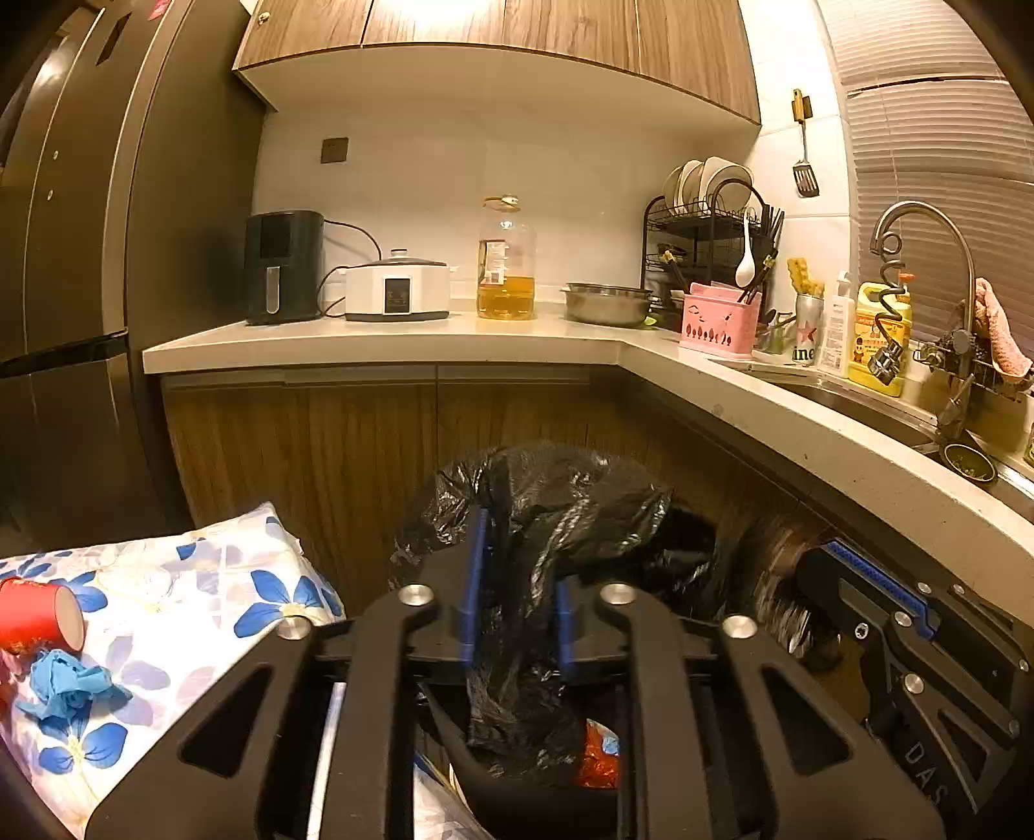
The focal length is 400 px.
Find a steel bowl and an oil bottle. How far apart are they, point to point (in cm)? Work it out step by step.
Steel bowl: at (607, 303), depth ≈ 103.8 cm
Oil bottle: at (506, 258), depth ≈ 96.4 cm
Offset across the image ≈ 29.0 cm
Depth offset = 103.8 - 96.4 = 7.4 cm
Total distance = sqrt(offset across the image^2 + depth offset^2) = sqrt(29.0^2 + 7.4^2) = 29.9 cm
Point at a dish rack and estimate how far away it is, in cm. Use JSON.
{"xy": [711, 226], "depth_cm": 86.7}
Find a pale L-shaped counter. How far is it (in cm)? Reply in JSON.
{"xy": [388, 336], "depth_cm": 65.0}
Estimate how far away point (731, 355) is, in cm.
65.9
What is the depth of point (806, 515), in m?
0.324
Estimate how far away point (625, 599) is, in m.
0.079
